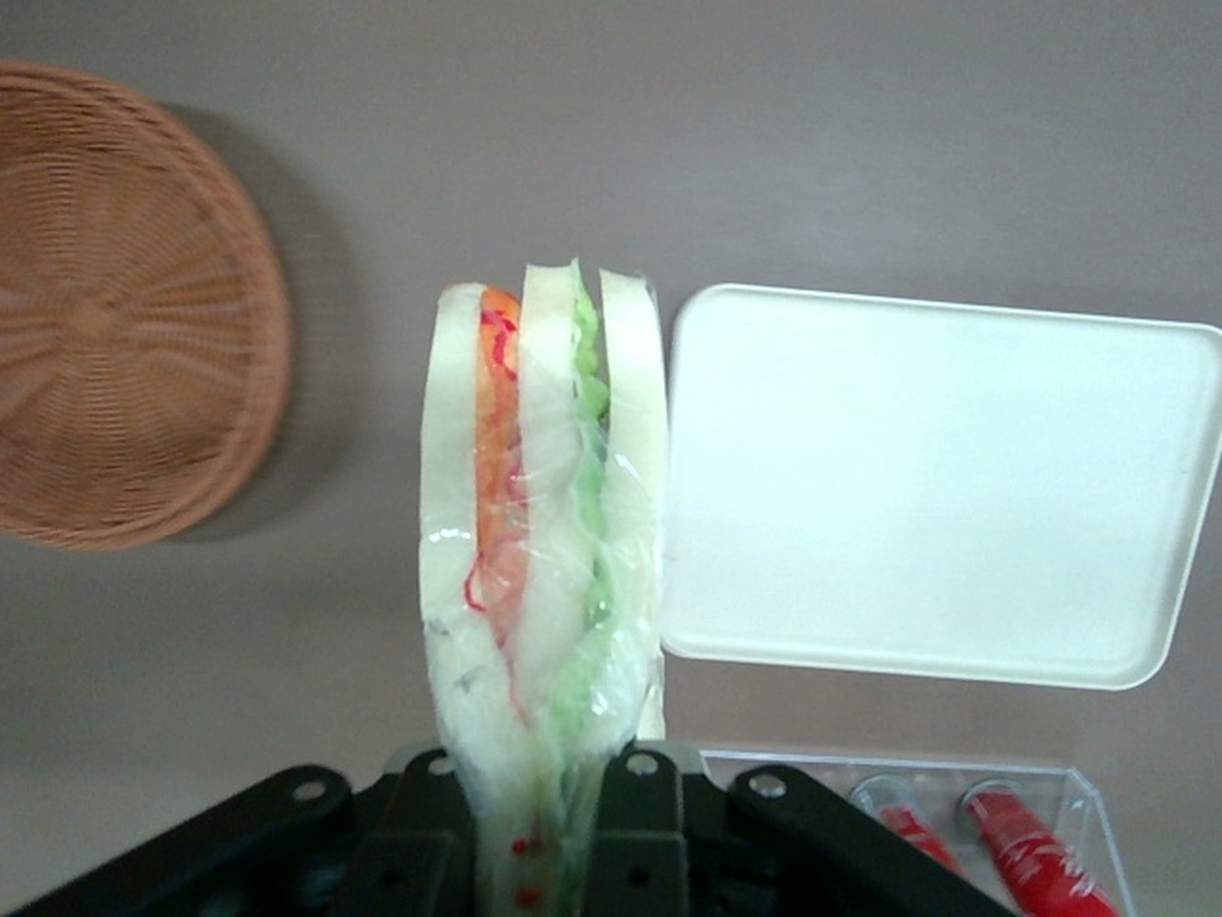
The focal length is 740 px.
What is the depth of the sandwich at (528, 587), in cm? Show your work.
Real span ≈ 3.9 cm
Opposite edges: (420, 586), (661, 590)
Span in pixels = √((661 − 420)² + (590 − 586)²) = 241 px
Distance from the camera = focal length × real span / span in pixels = 740 × 3.9 / 241 = 12.0 cm
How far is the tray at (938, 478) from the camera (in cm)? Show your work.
Real span ≈ 26.6 cm
Opposite edges: (925, 675), (954, 305)
Span in pixels = √((954 − 925)² + (675 − 305)²) = 371 px
Distance from the camera = focal length × real span / span in pixels = 740 × 26.6 / 371 = 53.1 cm
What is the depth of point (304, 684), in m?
0.557
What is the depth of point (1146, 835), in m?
0.569
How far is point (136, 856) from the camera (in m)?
0.095
